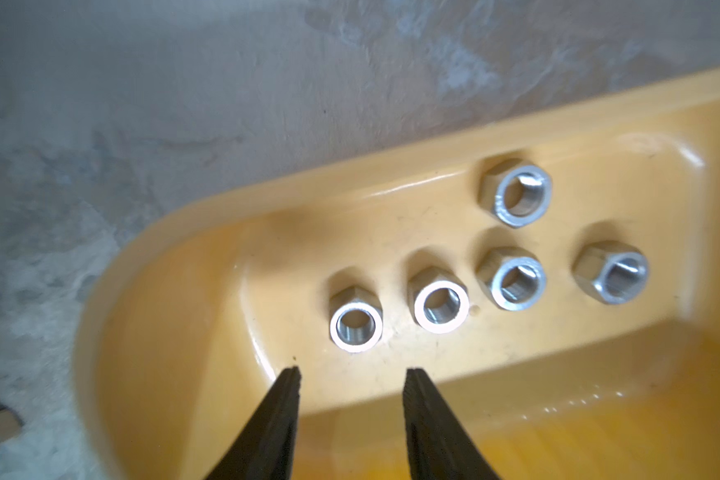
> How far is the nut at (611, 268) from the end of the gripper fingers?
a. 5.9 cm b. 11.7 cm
b. 11.7 cm
